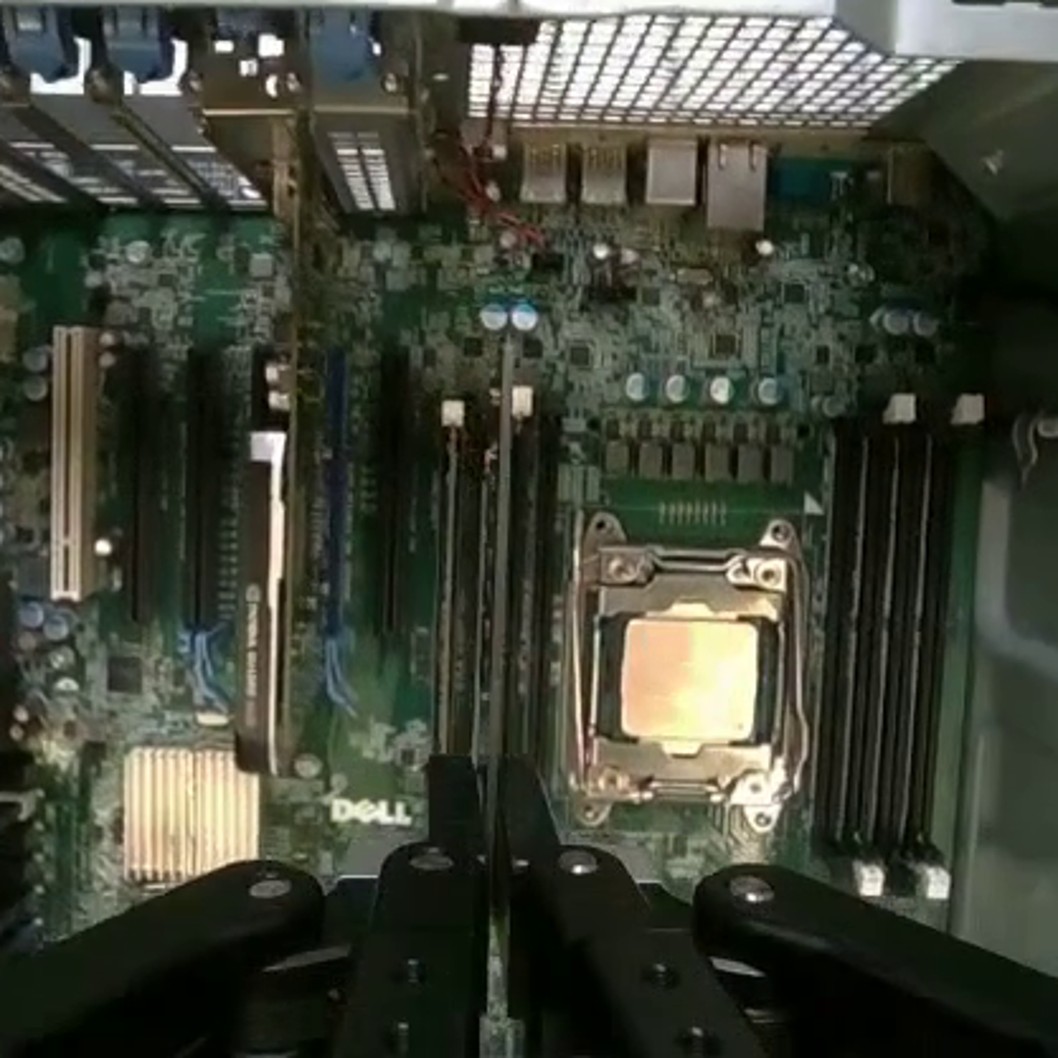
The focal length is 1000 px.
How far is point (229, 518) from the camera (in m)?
0.32
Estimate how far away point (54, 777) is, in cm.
33.1
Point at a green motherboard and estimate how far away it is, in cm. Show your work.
Pixel: (681, 369)
Opposite edges: (0, 575), (972, 508)
Size in the image = √((972 − 0)² + (575 − 508)²) = 974 px
True size ≈ 31.2 cm
Distance = focal length × true size ÷ size in the image = 1000 × 31.2 ÷ 974 = 32.0 cm
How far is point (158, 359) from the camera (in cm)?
32.1
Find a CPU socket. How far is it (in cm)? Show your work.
Pixel: (688, 686)
Opposite edges: (683, 799), (694, 548)
Size in the image = √((694 − 683)² + (799 − 548)²) = 251 px
True size ≈ 8.1 cm
Distance = focal length × true size ÷ size in the image = 1000 × 8.1 ÷ 251 = 32.3 cm
